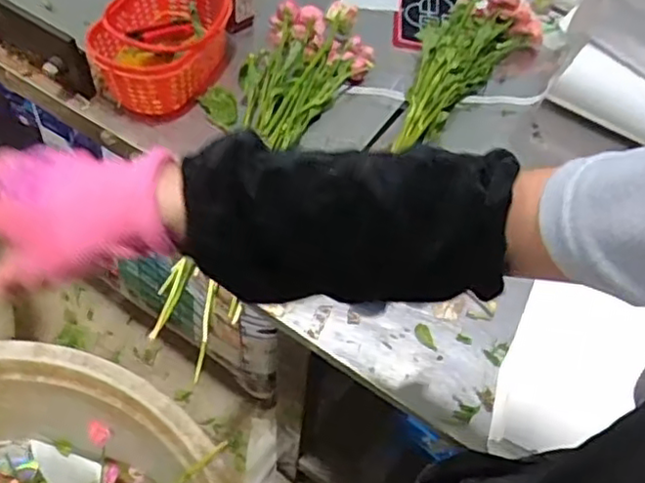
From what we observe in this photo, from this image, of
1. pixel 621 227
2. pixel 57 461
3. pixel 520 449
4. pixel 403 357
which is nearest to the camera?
pixel 621 227

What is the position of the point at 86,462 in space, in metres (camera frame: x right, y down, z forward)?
(-0.391, 0.368, 1.066)

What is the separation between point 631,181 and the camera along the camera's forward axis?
30.2 centimetres

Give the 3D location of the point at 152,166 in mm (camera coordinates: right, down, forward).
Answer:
(-90, -40, 346)

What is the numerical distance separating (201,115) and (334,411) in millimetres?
564

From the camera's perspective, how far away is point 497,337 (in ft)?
2.31

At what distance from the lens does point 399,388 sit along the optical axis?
67.7cm

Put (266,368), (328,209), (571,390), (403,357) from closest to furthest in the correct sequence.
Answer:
1. (328,209)
2. (571,390)
3. (403,357)
4. (266,368)

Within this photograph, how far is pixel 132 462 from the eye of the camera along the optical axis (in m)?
1.05

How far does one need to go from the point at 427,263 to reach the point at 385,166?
58mm

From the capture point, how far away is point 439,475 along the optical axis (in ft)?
1.79

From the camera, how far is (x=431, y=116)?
86.1 centimetres

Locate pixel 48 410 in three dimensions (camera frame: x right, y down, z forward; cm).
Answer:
(-42.0, 25.9, 98.2)

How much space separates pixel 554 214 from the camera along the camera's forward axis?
33.8cm

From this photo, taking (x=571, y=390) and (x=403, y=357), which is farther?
(x=403, y=357)

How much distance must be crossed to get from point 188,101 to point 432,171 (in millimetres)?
578

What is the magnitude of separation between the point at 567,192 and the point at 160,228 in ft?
0.66

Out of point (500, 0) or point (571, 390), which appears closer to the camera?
point (571, 390)

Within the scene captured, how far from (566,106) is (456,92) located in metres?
0.14

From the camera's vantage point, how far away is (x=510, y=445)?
2.083ft

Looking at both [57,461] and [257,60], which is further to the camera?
[57,461]

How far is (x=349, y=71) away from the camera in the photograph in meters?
0.92

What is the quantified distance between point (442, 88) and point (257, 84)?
0.25 metres
